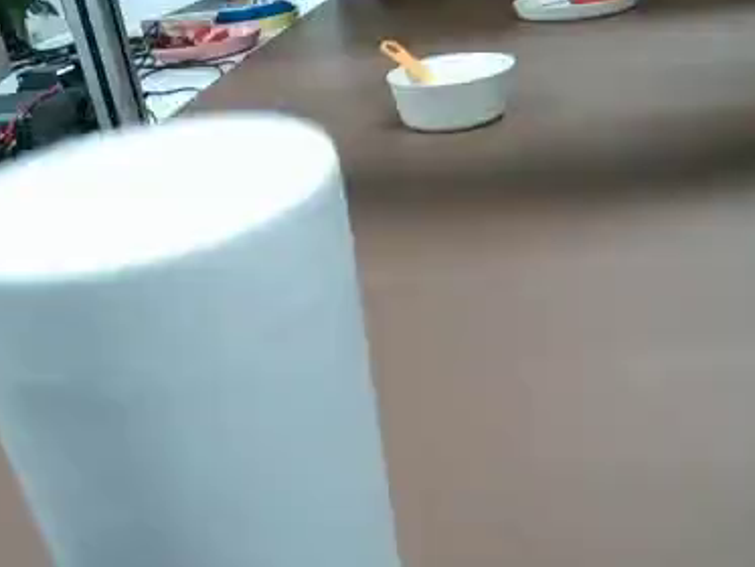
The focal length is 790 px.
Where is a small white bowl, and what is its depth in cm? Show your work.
Position in the image: (466, 94)
Endpoints: (393, 92), (507, 92)
Size in pixels = 507 − 393 = 114 px
Physical size ≈ 10.3 cm
Distance from the camera = focal length × physical size / size in pixels = 790 × 10.3 / 114 = 71.4 cm
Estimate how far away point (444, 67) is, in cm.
78.2
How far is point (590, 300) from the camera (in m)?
0.420
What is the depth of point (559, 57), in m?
0.904
